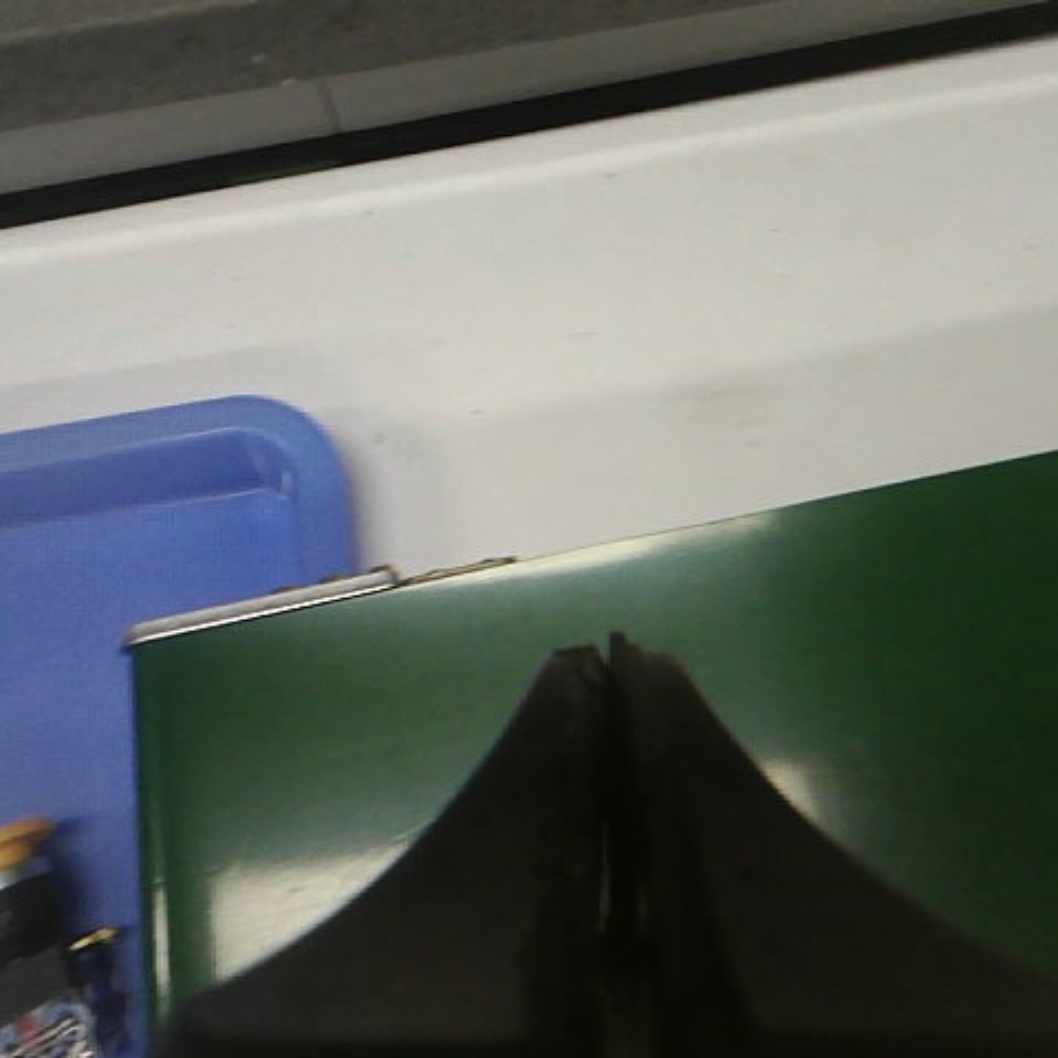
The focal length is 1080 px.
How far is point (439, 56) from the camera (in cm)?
35.7
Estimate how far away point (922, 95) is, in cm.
41.0
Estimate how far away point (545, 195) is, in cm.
40.2
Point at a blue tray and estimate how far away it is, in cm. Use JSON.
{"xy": [54, 538], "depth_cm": 36.5}
